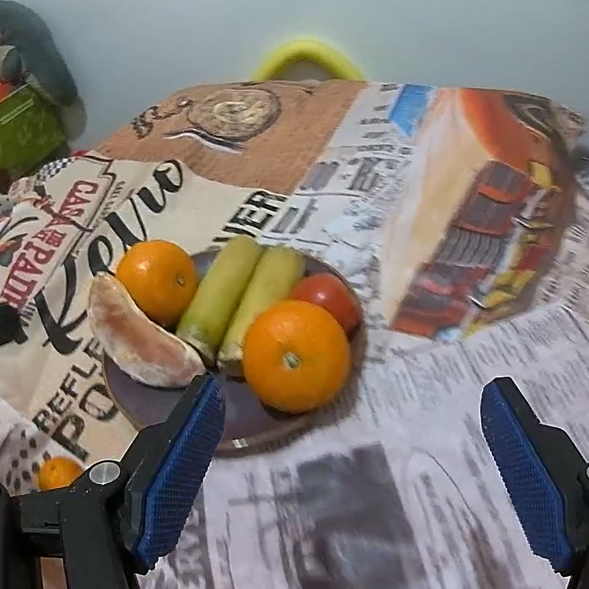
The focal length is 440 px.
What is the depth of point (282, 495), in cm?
23.1
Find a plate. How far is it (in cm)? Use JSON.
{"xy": [254, 429], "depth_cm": 25.0}
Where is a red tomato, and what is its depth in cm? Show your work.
Location: (325, 290)
Endpoints: (301, 279), (360, 316)
Size in pixels = √((360 - 301)² + (316 - 279)²) = 70 px
Real size ≈ 4.7 cm
Distance = focal length · real size / size in pixels = 440 · 4.7 / 70 = 29.5 cm
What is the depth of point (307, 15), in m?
1.15
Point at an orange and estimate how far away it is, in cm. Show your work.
Location: (297, 352)
Endpoints: (297, 301), (297, 412)
Size in pixels = 412 - 301 = 111 px
Real size ≈ 6.3 cm
Distance = focal length · real size / size in pixels = 440 · 6.3 / 111 = 25.0 cm
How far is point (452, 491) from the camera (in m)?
0.23
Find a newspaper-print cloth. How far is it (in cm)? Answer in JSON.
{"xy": [381, 177], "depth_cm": 46.2}
